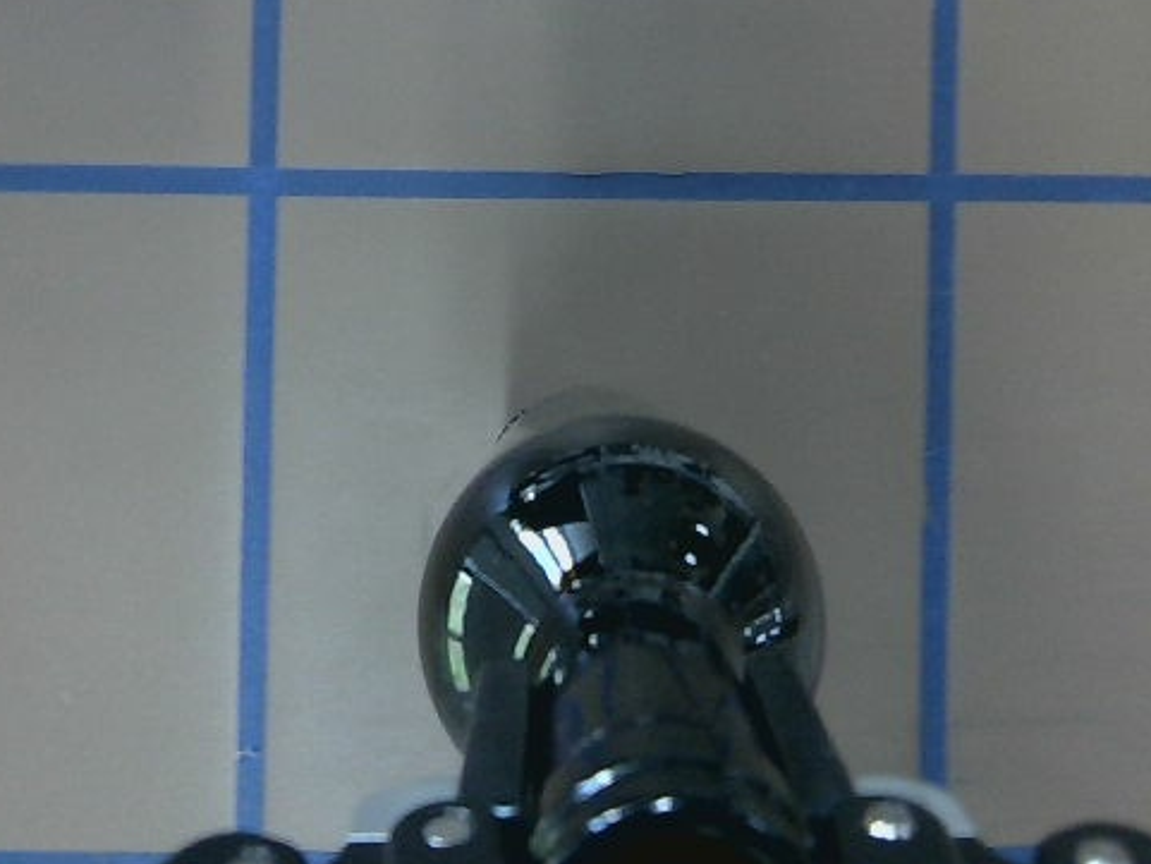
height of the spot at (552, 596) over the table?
211 mm
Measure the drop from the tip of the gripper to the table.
232 mm
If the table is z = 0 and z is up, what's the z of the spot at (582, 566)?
208 mm
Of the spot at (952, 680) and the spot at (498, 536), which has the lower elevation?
The spot at (952, 680)
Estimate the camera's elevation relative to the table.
392 mm
